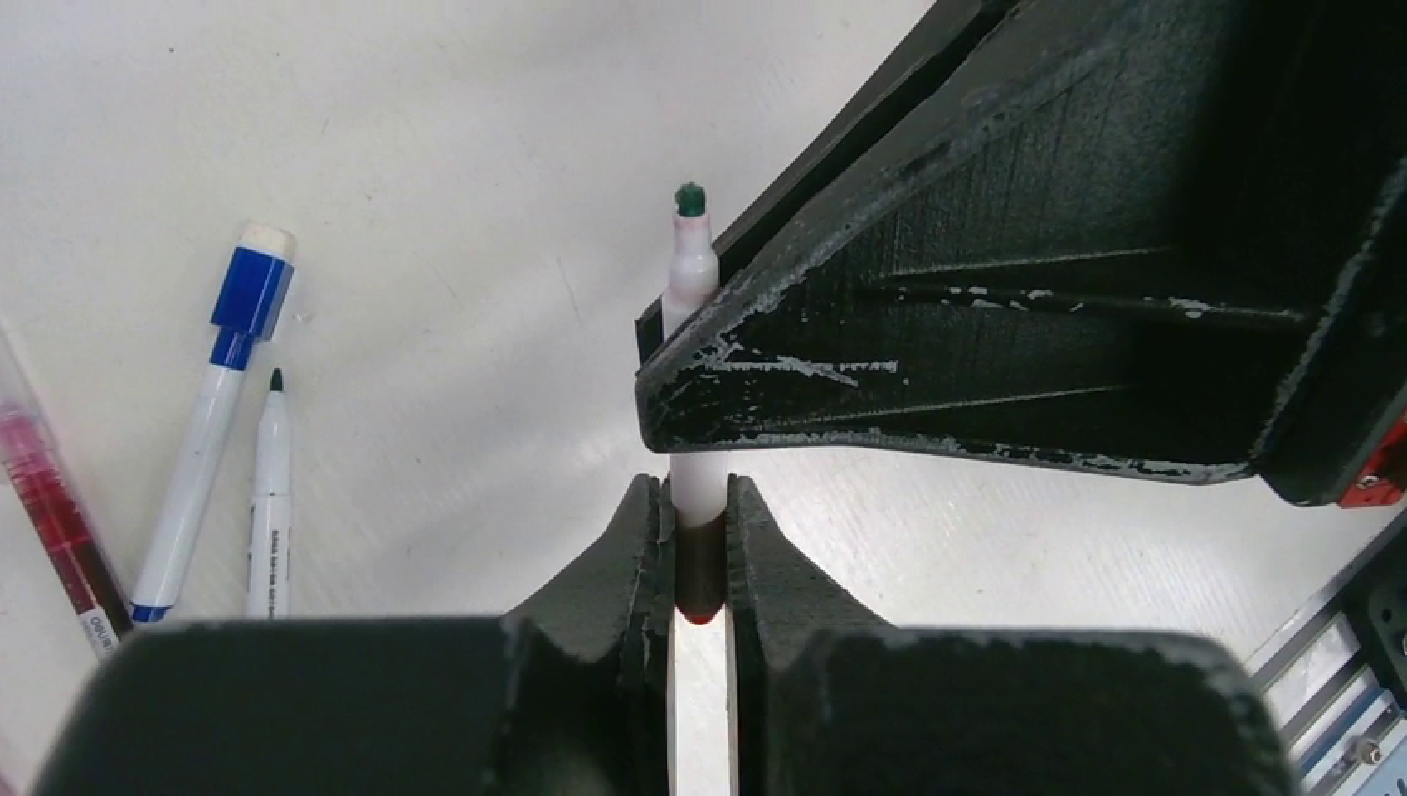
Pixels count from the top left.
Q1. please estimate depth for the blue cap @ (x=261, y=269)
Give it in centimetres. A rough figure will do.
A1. 20 cm.

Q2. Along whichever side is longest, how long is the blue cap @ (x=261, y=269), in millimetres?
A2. 41 mm.

